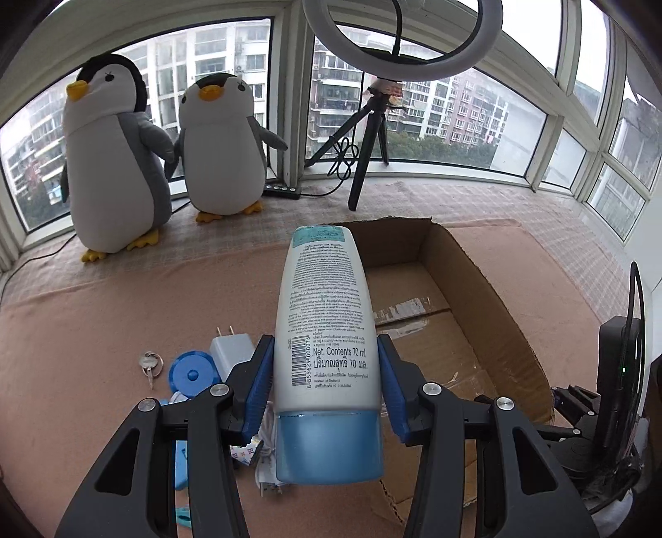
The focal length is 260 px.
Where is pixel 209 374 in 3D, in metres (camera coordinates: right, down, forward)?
(-0.095, 0.081, 0.182)

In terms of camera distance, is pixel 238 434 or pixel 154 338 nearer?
pixel 238 434

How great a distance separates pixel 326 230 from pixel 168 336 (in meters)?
0.190

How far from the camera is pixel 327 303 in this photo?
111 millimetres

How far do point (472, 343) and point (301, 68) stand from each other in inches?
16.41

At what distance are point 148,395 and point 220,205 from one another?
0.859 feet

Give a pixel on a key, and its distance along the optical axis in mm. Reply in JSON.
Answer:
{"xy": [149, 366], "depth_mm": 184}

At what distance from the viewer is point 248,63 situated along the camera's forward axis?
0.953ft

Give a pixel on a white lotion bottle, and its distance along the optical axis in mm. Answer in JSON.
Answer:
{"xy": [325, 314], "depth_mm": 108}

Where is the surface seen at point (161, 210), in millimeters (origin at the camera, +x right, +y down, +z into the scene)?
(-233, -92, 298)

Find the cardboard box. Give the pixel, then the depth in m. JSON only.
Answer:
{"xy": [467, 289], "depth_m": 0.237}

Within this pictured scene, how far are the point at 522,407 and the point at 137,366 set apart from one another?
36.6 cm

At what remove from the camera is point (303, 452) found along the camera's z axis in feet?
0.254

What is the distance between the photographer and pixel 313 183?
1.443ft

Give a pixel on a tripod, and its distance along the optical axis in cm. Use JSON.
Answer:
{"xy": [368, 140], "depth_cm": 34.5}

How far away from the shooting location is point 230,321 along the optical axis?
23.3 cm

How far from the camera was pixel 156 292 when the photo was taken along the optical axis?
0.245m

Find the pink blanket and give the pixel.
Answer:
[103, 314]

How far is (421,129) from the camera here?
1.575ft

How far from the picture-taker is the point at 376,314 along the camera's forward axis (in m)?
0.248

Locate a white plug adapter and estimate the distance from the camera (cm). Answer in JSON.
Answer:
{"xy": [230, 352], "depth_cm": 18.3}

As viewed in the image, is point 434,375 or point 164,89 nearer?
point 434,375

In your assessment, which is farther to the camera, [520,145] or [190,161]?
[520,145]
